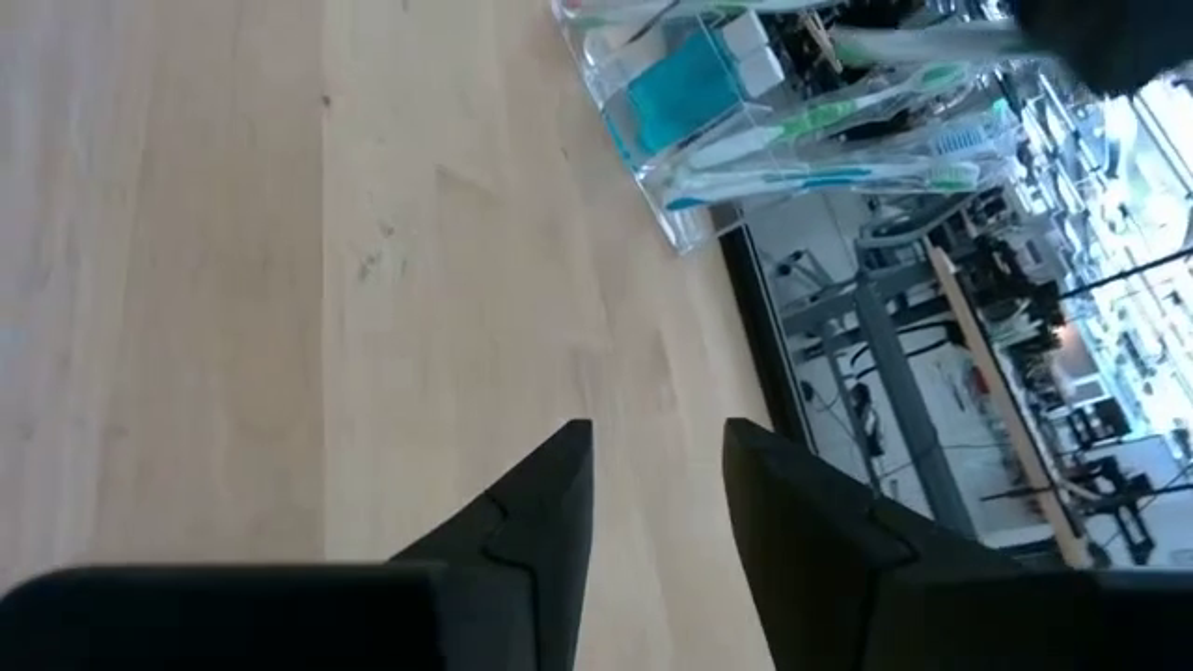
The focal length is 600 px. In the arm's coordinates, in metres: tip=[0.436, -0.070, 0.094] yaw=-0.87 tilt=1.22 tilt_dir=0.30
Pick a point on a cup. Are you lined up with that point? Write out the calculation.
Cup: pixel (718, 103)
Spot straight below the gripper: (378, 562)
Offset right in the image ~ 0.105 m
Offset up in the image ~ 0.276 m
Image right, in the arm's axes = (cos(yaw), sin(yaw)) = (cos(-0.87), sin(-0.87)) = (0.645, -0.764)
Image up, in the arm's axes = (-sin(yaw), cos(yaw)) = (0.764, 0.645)
Move = offset right * image right + offset up * image up = 0.105 * (0.645, -0.764) + 0.276 * (0.764, 0.645) = (0.279, 0.098) m
Goal = tip + move = (0.436, -0.070) + (0.279, 0.098) = (0.715, 0.028) m
Length of the move = sqrt(0.279**2 + 0.098**2) = 0.296 m
Lined up (within 0.02 m)? 0.296 >= 0.02, so no
